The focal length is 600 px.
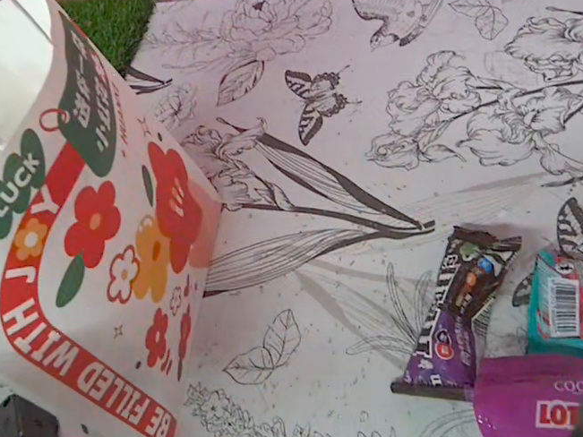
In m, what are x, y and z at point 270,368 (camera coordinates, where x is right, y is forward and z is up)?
(-0.017, 0.479, -0.101)

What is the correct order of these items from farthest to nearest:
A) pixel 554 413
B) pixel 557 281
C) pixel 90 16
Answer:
pixel 90 16 > pixel 557 281 > pixel 554 413

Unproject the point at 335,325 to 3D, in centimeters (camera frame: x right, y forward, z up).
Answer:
(3.2, 47.7, -7.1)

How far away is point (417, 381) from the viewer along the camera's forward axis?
16.64 inches

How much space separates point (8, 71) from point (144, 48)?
0.358m

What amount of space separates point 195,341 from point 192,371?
22 mm

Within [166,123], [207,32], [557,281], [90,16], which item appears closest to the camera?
[557,281]

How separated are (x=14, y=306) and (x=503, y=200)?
353 mm

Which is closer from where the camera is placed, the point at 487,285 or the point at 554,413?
the point at 554,413

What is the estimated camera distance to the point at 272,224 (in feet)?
1.762

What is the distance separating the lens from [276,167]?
0.564m

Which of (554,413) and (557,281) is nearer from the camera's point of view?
(554,413)

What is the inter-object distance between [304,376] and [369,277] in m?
0.085

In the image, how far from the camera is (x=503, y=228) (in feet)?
1.543

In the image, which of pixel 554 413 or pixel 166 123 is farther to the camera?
pixel 166 123

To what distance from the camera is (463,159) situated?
508mm

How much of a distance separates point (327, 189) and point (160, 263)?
175 millimetres

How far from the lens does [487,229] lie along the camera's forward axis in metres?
0.475

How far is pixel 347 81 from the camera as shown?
0.589 meters

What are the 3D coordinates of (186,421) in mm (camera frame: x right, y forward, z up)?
(-80, 481, -137)

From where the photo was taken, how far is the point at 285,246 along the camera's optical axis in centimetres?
52.3

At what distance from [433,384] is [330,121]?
0.816 ft

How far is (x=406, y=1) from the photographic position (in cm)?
61.7
